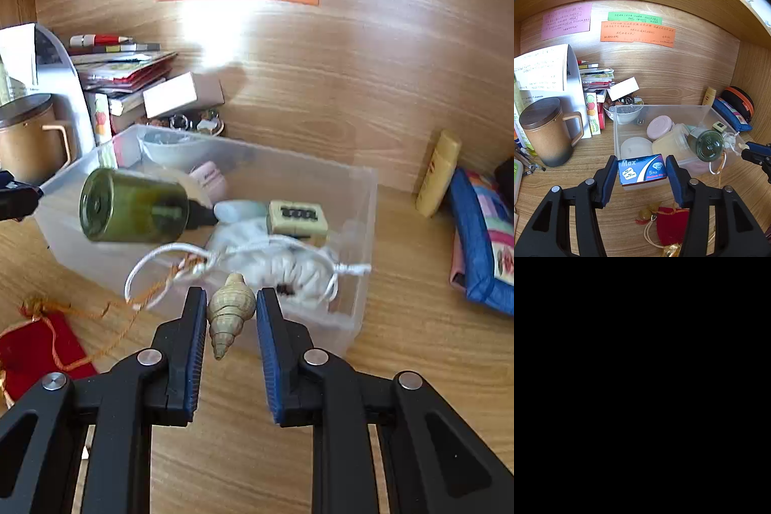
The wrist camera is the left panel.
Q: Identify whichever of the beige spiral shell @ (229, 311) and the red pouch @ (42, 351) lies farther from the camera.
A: the red pouch
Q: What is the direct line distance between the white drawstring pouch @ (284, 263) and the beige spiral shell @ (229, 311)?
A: 5.5 cm
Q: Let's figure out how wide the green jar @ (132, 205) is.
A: 3.7 cm
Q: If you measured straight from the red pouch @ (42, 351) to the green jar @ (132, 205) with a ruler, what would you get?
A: 13.3 cm
